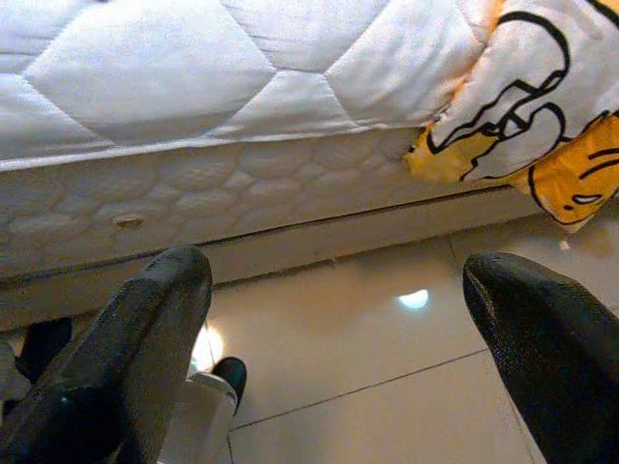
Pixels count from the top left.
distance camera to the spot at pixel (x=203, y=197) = 396 mm
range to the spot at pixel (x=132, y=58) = 239 mm
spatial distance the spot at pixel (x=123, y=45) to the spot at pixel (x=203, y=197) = 179 mm
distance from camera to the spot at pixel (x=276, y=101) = 288 mm
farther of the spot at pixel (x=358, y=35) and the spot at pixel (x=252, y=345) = The spot at pixel (x=252, y=345)
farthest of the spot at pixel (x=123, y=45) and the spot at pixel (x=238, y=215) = The spot at pixel (x=238, y=215)
